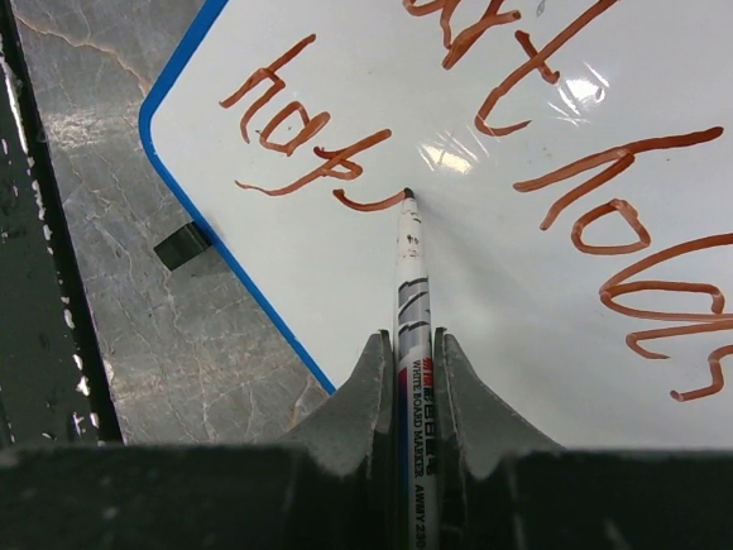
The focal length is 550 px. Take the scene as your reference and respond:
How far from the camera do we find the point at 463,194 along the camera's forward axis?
0.561ft

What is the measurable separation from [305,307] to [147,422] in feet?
0.352

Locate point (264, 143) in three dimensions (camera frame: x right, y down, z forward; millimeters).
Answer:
(-36, -48, 205)

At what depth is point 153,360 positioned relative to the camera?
0.901ft

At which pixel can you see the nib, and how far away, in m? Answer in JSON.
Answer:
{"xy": [407, 195], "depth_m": 0.181}

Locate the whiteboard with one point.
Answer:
[485,359]

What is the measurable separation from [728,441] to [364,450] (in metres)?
0.147

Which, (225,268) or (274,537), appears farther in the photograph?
(225,268)

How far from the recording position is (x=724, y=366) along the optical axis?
150mm

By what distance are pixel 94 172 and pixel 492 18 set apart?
0.665 feet

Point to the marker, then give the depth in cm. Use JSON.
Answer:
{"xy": [410, 307], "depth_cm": 14.4}

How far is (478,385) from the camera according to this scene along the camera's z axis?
0.099 metres

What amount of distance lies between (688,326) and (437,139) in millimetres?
93

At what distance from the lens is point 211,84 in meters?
0.205

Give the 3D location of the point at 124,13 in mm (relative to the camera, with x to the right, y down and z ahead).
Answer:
(-109, -119, 261)

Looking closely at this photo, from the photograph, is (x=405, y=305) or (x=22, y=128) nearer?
(x=405, y=305)

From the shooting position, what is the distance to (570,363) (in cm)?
17.8

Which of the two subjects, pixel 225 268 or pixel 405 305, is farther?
pixel 225 268

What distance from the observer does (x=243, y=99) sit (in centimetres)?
20.0

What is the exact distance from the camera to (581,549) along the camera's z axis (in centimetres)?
2.9
